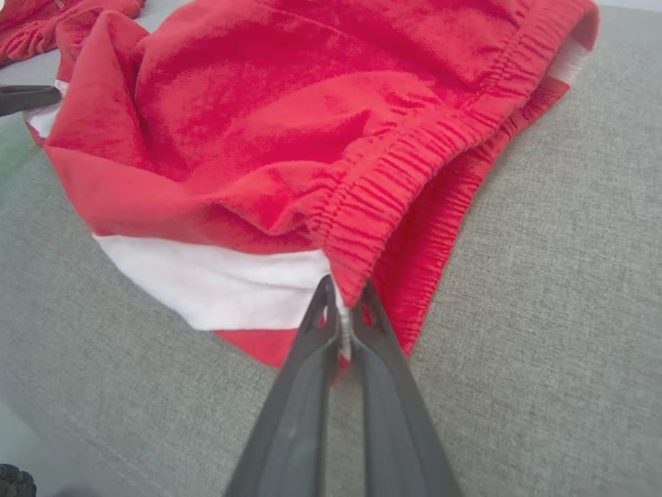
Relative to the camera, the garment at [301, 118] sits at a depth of 14.8 cm.
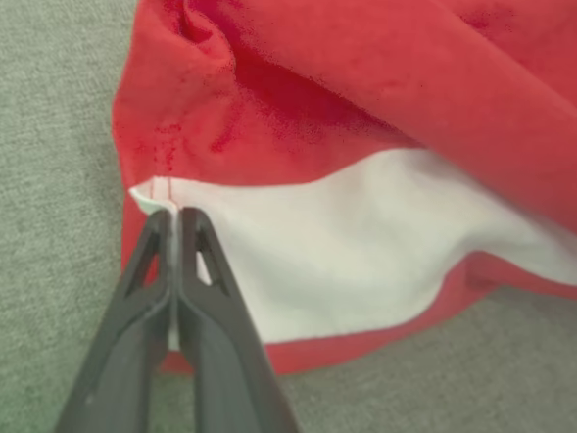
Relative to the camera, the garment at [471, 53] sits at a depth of 11.7 cm.
